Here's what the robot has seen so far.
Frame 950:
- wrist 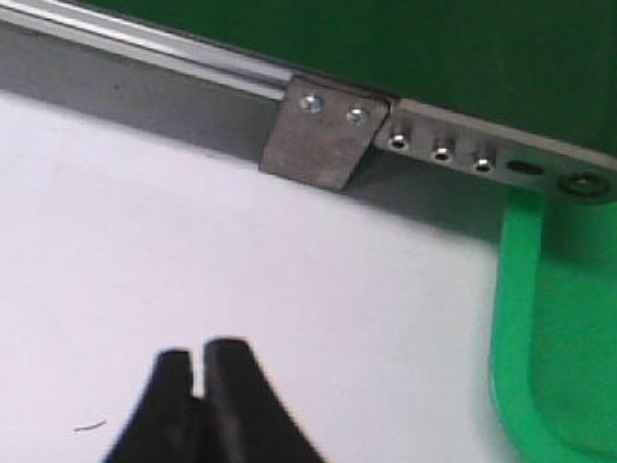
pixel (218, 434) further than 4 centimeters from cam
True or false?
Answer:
true
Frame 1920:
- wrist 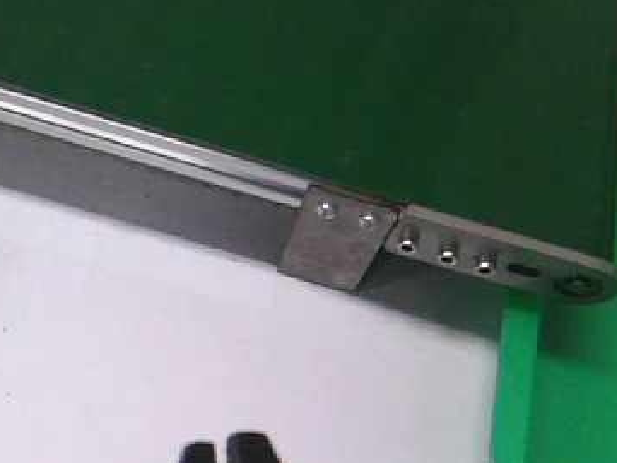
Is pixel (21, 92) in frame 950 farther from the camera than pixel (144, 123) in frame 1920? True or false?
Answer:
true
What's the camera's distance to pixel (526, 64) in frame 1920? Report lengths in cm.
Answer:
approximately 34.3 centimeters
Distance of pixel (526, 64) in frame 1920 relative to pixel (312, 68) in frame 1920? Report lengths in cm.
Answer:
approximately 8.5 centimeters
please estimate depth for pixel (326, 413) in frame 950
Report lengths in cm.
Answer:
approximately 32.9 centimeters
